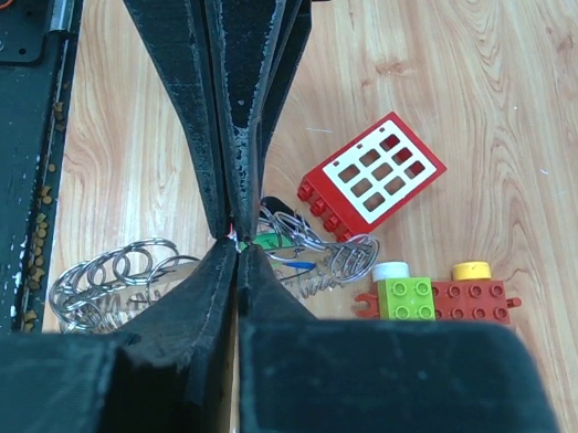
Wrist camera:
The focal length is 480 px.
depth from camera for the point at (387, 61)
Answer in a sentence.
The range from the camera to the point at (387, 61) is 0.439 m.
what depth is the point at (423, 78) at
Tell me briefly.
The camera depth at the point at (423, 78) is 0.439 m.
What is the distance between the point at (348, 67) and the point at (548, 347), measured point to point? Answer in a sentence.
Going straight from the point at (348, 67) to the point at (548, 347) covers 0.282 m.
